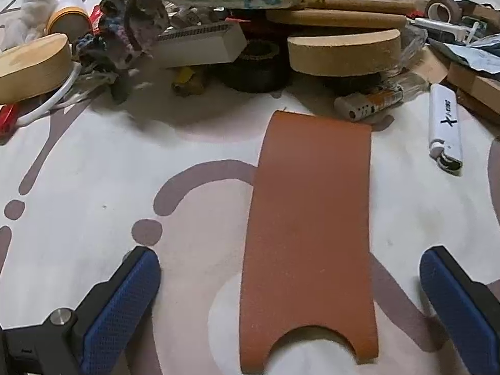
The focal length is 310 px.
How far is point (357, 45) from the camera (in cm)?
14.5
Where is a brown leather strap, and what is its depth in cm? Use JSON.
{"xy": [305, 272], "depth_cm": 10.1}
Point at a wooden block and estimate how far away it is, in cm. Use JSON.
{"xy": [367, 53], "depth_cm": 14.7}
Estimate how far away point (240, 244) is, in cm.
11.8
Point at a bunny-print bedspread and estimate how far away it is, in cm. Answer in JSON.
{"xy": [22, 223], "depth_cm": 10.7}
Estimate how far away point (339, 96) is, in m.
0.191
